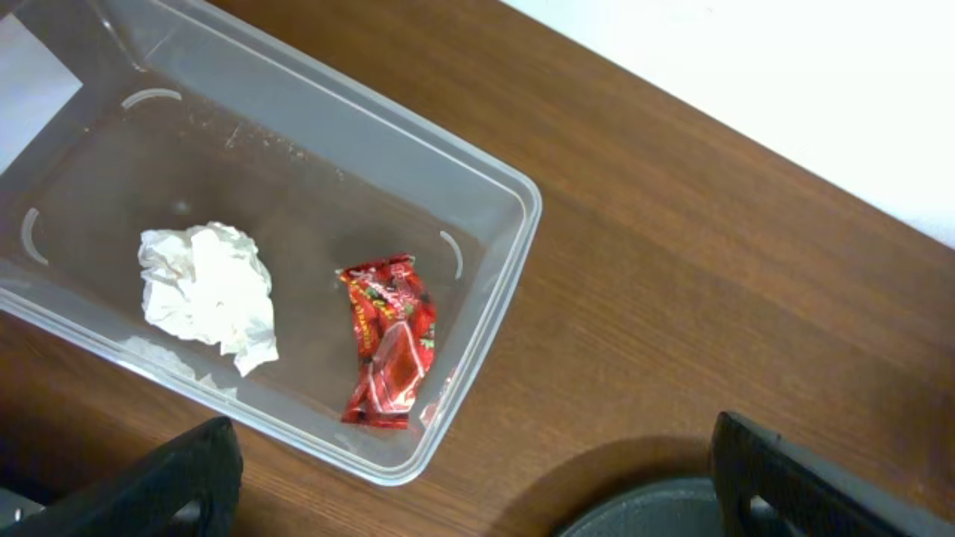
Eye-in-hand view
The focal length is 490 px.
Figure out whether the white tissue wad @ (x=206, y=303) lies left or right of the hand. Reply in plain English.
The side of the gripper that the white tissue wad @ (x=206, y=303) is on is the left.
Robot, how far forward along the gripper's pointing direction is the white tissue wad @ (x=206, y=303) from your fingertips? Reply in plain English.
Looking down the gripper's axis, the fingertips are behind the white tissue wad @ (x=206, y=303) by 0.187 m.
